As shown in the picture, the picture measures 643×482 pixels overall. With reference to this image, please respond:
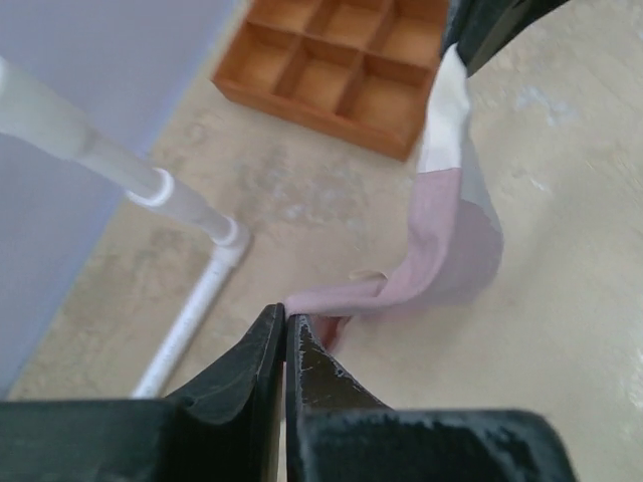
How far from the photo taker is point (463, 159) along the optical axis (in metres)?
0.158

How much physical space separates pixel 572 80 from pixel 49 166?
594 millimetres

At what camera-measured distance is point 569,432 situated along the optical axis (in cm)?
39.2

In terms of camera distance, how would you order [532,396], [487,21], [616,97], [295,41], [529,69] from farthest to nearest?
1. [295,41]
2. [529,69]
3. [616,97]
4. [532,396]
5. [487,21]

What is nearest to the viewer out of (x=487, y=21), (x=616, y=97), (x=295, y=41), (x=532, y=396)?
(x=487, y=21)

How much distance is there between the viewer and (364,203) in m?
0.495

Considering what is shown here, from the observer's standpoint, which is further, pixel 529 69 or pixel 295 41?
pixel 295 41

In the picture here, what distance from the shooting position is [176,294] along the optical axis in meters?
0.534

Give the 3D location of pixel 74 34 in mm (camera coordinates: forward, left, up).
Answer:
(464, 271, 226)

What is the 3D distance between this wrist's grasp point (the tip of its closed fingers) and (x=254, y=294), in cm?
36.5

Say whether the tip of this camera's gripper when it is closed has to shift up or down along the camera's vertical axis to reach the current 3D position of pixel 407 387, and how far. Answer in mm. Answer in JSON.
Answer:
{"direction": "down", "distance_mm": 122}

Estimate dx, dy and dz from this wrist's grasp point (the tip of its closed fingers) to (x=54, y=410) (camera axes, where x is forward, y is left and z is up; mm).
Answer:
(-116, 9, 12)

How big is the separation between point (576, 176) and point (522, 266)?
107mm

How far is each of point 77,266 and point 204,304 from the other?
0.222 metres

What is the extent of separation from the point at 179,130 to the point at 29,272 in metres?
0.267

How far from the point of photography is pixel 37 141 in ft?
0.836

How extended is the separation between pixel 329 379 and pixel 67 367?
590 mm

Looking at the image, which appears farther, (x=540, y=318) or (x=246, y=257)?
(x=246, y=257)

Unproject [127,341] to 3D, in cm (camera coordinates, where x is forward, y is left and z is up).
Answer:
(53.7, 24.5, -12.7)

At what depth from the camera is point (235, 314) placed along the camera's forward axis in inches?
19.91

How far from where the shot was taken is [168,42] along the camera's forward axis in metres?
0.569

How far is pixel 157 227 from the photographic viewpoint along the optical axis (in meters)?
0.565

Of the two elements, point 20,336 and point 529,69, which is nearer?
point 529,69

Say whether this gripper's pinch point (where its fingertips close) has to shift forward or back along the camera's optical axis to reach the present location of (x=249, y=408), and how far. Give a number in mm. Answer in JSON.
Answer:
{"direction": "back", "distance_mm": 79}

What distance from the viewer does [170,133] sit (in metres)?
0.597

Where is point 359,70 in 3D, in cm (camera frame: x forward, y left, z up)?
(49.8, -4.3, 19.5)

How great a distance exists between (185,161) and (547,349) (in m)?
0.478
